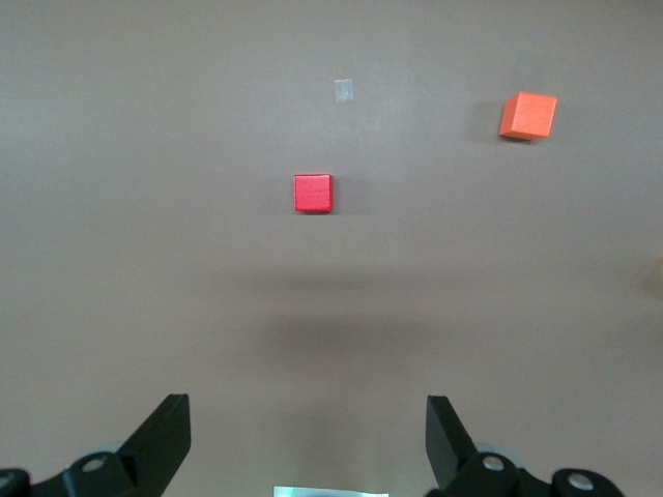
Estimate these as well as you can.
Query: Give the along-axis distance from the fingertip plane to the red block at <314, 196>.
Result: 387 millimetres.
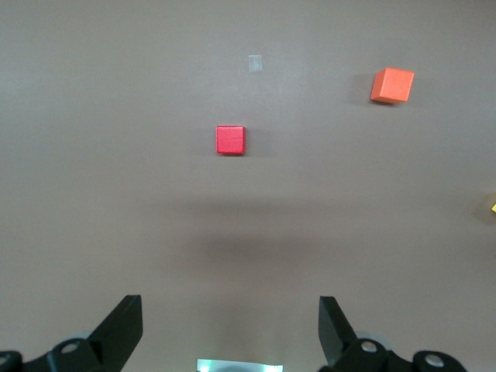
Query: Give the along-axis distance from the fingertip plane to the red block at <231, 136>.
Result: 383 millimetres.
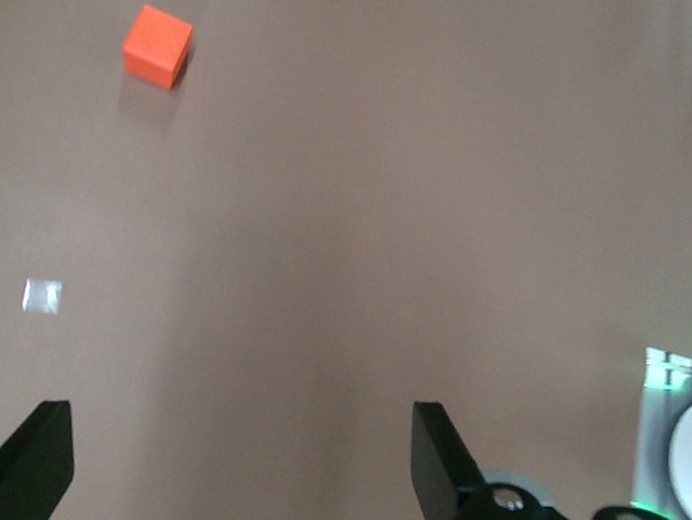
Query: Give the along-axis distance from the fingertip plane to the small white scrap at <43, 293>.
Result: 339 millimetres.
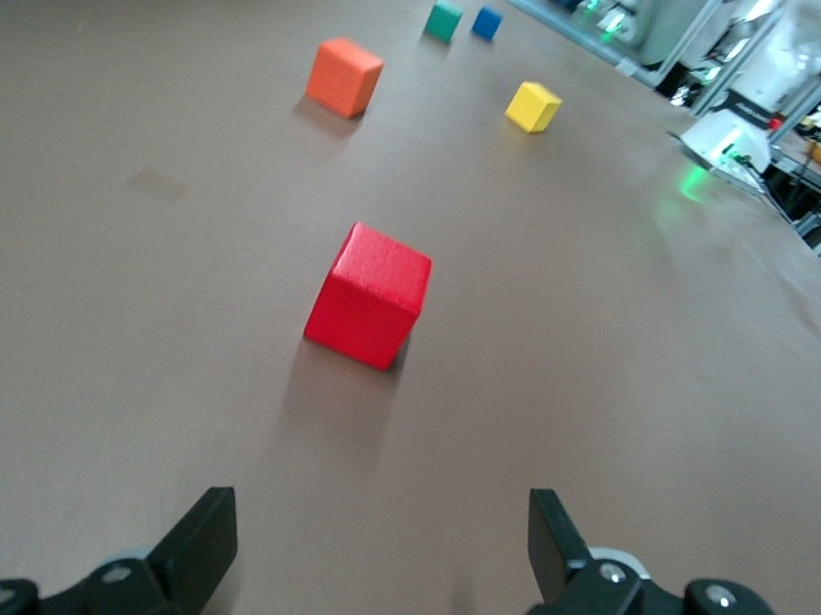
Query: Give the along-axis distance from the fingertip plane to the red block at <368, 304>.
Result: 86 millimetres.
